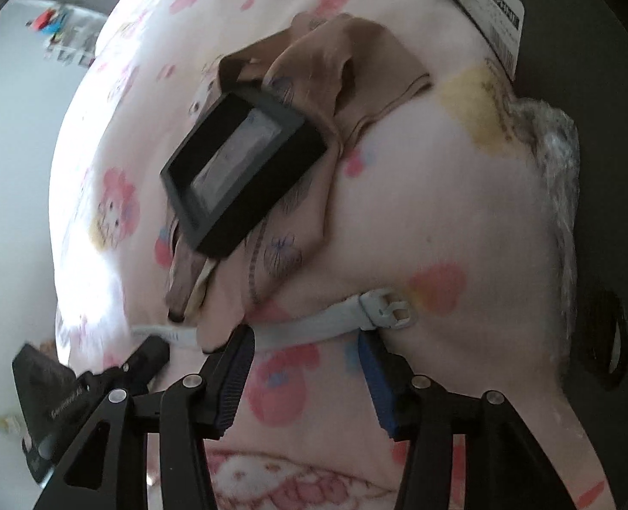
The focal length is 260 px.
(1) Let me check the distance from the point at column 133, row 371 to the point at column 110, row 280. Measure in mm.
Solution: 101 millimeters
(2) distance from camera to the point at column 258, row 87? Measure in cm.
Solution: Maybe 8.5 centimeters.
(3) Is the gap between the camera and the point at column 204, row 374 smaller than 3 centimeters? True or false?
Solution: false
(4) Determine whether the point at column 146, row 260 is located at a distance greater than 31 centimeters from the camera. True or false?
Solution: false
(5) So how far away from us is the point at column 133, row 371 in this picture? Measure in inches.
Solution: It's 5.1 inches away.
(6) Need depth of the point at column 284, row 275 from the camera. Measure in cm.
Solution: 8.7 centimeters, roughly.
